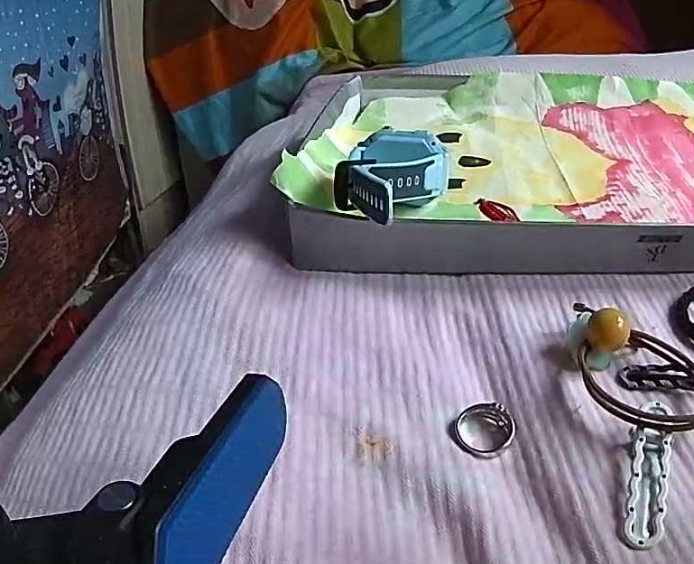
[request] Give the depth of the surface at (460, 562) relative to the camera. Use inches.
[reply] That's 5.6 in.
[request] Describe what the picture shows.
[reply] A gripper reaches over a striped cloth where a ring and hair accessories lie in front of a shallow box lined with painted paper and holding a watch.
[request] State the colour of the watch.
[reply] Light blue and black
[request] what is distance of the surface at (323, 78) to the camera
Use inches.
[reply] Estimated at 48.0 in.
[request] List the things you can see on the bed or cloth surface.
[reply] There is a shallow box with a watch and a small red item in it, a silver ring, a brown band with a round bead, and some hair clips.
[request] Does the camera see the yellow bead at (609, 330) from a shorter distance than the shallow grey box at (587, 245)? Return a boolean.
[reply] True
